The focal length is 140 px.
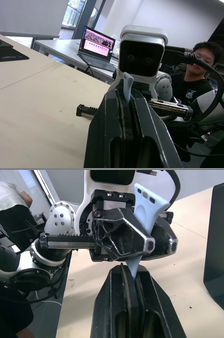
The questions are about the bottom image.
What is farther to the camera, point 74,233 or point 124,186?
point 74,233

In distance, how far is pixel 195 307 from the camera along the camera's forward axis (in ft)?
0.705

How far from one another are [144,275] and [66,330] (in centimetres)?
24.8

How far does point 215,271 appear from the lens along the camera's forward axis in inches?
8.07

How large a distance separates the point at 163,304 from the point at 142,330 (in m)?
0.015

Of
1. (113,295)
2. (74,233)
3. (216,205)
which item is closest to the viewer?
(113,295)

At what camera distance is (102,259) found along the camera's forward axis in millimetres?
125

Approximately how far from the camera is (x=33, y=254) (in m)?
0.236

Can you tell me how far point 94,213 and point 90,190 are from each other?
44 millimetres

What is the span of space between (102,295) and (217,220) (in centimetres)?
17.9

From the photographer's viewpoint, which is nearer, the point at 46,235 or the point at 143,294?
the point at 143,294

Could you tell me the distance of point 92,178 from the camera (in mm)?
129

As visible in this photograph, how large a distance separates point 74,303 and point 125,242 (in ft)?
0.922

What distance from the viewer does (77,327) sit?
0.255m

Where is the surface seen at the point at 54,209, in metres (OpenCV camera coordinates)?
(-0.086, -0.065, 0.207)

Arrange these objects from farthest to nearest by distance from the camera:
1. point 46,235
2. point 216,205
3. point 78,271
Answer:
point 78,271, point 216,205, point 46,235

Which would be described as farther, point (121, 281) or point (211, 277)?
point (211, 277)

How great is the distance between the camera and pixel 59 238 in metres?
0.115

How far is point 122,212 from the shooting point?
0.231 feet

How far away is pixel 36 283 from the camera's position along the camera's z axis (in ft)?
0.842

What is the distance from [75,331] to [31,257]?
0.155 meters

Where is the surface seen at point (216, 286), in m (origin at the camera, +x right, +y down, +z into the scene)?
(0.161, 0.052, 0.211)

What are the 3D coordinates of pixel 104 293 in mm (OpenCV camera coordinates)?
(-4, 19, 66)
